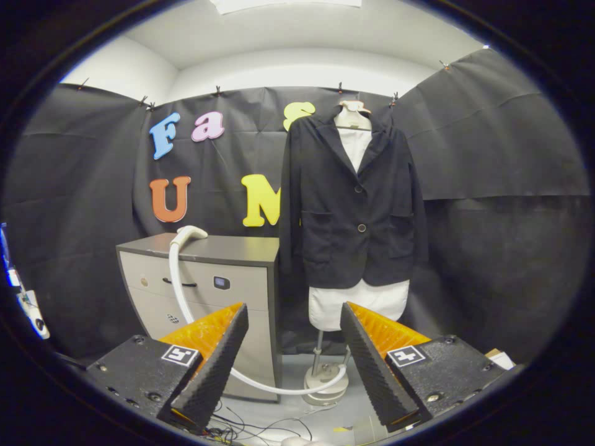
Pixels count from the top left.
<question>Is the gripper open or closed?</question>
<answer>The gripper is open.</answer>
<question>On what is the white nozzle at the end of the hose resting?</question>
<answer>The white nozzle is resting on top of the cabinet.</answer>
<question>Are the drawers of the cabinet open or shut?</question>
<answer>Shut</answer>
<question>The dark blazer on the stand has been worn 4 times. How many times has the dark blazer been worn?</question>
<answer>4 times</answer>
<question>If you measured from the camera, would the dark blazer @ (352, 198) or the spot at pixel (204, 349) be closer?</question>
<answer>the spot at pixel (204, 349)</answer>
